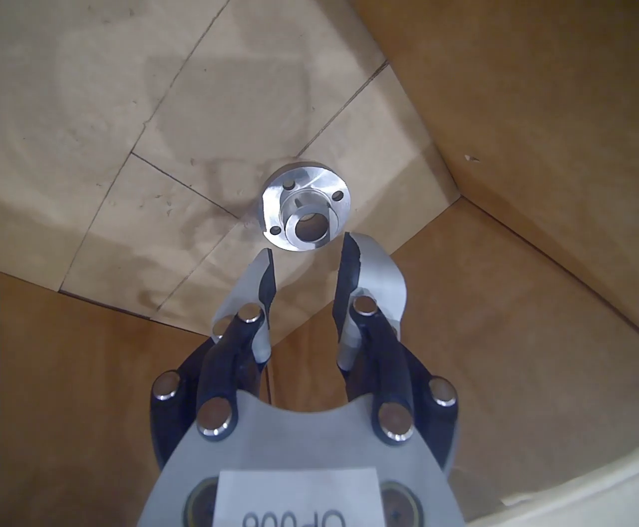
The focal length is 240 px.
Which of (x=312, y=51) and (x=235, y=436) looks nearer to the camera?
(x=235, y=436)

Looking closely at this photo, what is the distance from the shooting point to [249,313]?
8.7 centimetres

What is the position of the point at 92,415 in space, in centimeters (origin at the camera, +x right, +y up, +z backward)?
(-11.6, -8.7, -12.0)

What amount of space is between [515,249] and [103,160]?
220mm

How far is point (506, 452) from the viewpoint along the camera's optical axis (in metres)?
0.099

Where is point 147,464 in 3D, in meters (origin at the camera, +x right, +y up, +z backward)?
(-0.089, -0.117, -0.123)

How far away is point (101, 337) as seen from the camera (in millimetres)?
147

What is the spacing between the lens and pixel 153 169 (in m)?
0.115

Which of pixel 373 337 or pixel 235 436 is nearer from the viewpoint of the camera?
pixel 235 436

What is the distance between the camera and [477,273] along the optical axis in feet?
0.463

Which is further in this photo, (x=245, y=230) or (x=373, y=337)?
(x=245, y=230)

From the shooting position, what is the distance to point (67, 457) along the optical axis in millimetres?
101

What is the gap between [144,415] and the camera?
0.138 meters

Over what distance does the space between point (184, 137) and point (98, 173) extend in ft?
0.147

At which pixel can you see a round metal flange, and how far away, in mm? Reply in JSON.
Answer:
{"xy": [303, 215], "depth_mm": 134}

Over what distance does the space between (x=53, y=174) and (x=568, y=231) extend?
0.224 m

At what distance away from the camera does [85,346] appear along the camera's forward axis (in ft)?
0.451

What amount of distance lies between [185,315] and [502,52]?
0.718 feet
